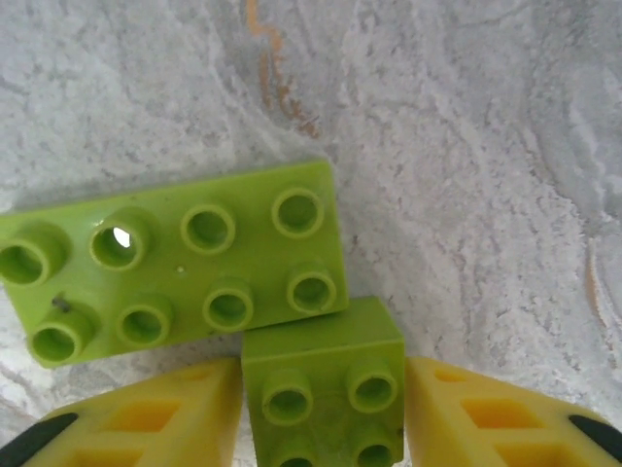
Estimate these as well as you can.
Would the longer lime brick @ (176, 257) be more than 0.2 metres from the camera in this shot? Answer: no
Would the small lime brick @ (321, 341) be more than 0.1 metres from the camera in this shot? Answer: no
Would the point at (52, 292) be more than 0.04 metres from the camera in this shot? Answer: yes
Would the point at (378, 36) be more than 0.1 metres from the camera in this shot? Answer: no
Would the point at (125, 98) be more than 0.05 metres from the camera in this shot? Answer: yes
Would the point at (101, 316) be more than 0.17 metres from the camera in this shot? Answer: no
